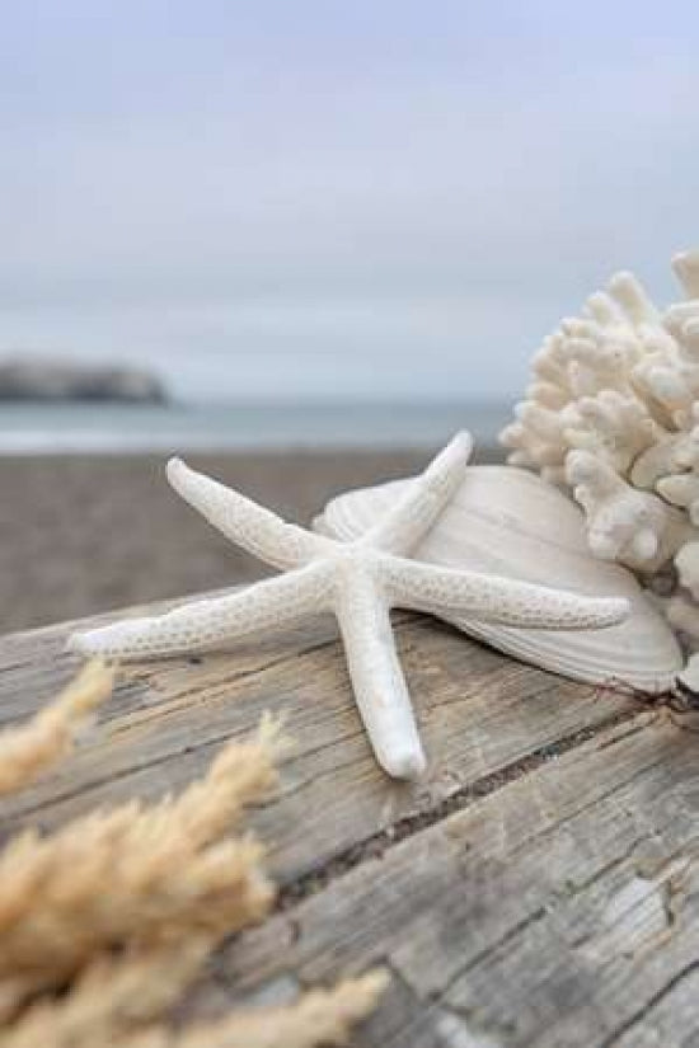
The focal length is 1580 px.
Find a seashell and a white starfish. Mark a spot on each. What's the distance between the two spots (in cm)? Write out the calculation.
Seashell: at (538, 555), depth ≈ 42.8 cm
White starfish: at (348, 597), depth ≈ 39.4 cm
Offset across the image ≈ 5.2 cm
Depth offset = 42.8 - 39.4 = 3.4 cm
Distance = √(offset across the image² + depth offset²) = √(5.2² + 3.4²) = 6.2 cm
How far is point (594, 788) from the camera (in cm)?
36.3
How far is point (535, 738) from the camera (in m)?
0.376
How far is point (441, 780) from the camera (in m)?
0.351
